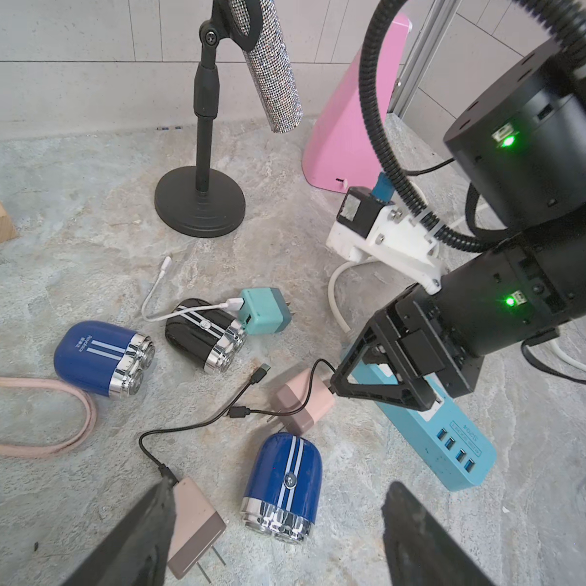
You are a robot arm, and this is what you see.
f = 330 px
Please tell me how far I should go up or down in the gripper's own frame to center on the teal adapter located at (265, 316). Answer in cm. Down: 6.8 centimeters.
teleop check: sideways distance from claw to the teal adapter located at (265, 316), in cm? Left: 1.4 centimeters.
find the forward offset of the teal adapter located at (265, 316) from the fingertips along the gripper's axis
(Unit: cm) 22.7 centimeters.
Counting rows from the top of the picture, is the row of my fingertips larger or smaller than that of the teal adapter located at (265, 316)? Larger.
